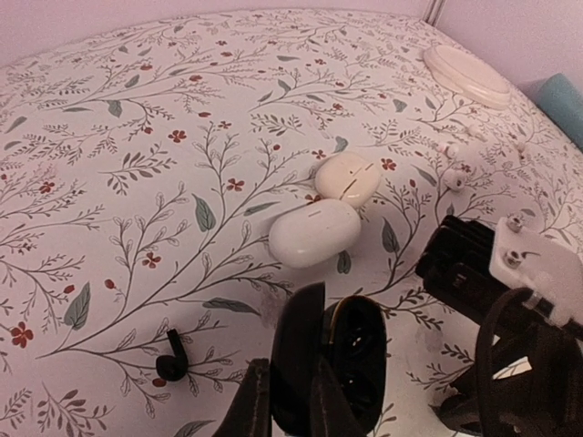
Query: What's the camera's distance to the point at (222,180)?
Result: 24 centimetres.
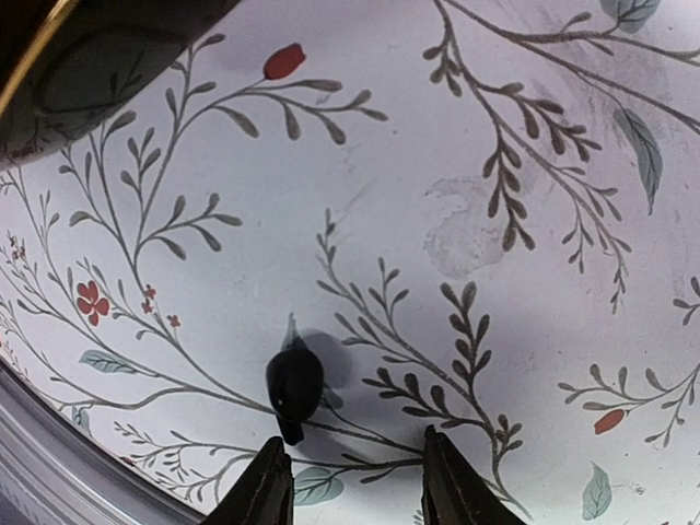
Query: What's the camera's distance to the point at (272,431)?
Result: 10 centimetres.
